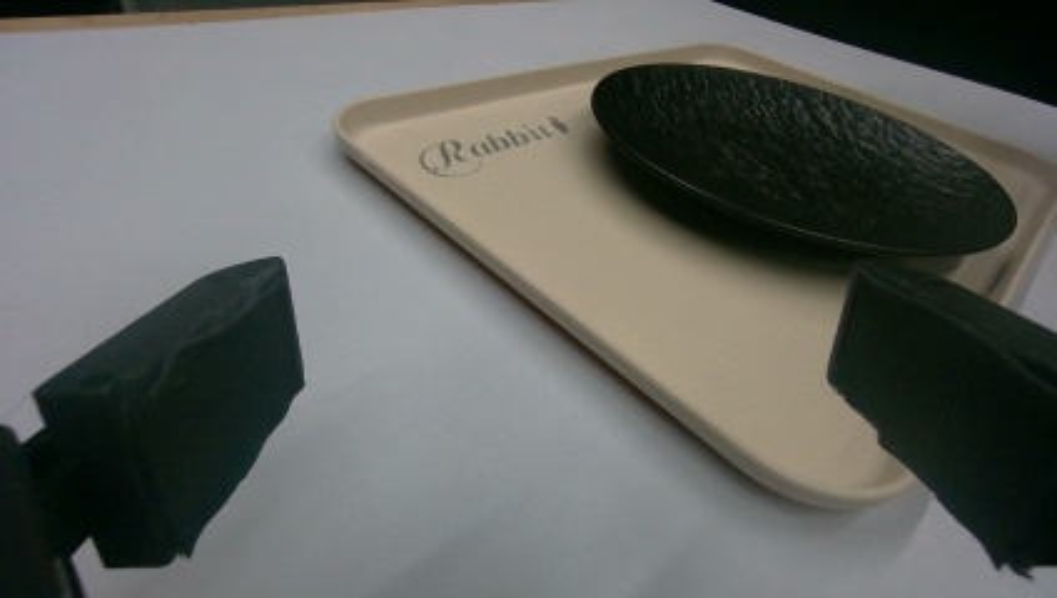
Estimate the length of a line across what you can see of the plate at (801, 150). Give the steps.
Actual span ≈ 20.2 cm
Edges: (591, 98), (1016, 225)
Apparent span = √((1016 - 591)² + (225 - 98)²) = 444 px
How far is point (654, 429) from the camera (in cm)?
15.5
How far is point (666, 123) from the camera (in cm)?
29.8
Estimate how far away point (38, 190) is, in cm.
19.7
